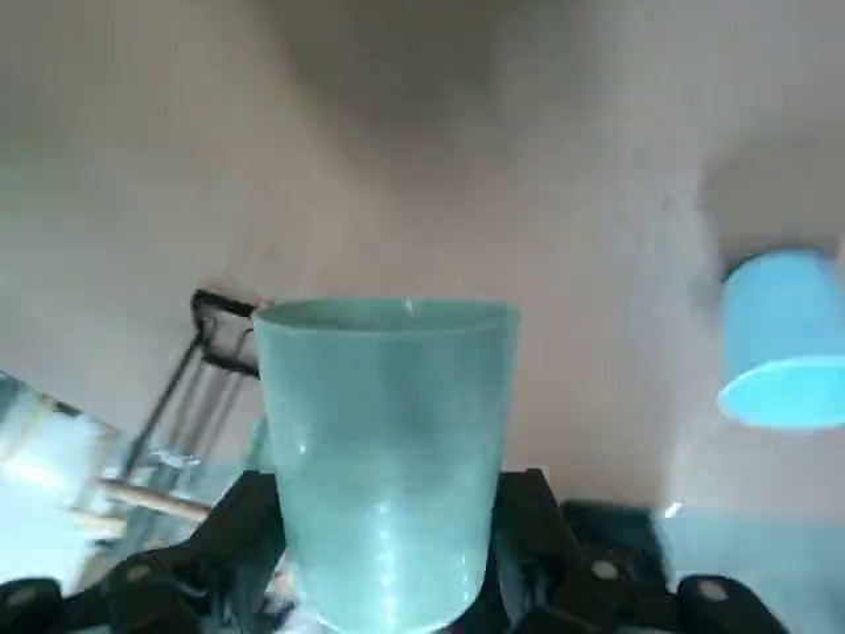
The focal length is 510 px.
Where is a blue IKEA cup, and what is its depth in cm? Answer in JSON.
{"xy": [782, 297], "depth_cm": 27.9}
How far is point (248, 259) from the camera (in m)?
0.41
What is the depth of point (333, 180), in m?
0.32
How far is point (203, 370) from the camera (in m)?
0.57
